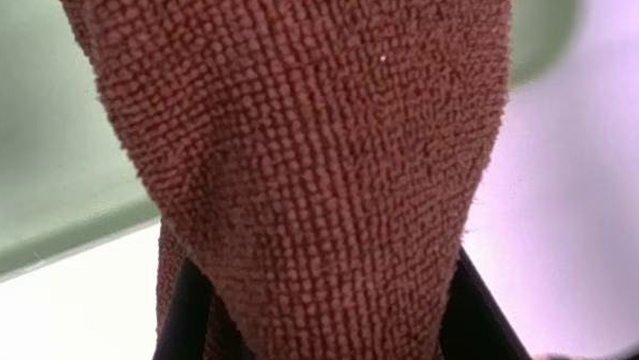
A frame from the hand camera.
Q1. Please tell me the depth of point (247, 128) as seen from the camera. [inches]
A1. 2.8 in.

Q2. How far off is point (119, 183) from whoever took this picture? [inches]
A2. 10.2 in.

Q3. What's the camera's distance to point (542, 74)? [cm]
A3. 32.8 cm.

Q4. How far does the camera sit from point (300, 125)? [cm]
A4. 7.1 cm.

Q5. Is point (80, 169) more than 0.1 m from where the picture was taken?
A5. Yes.

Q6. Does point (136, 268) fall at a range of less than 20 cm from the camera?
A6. No.

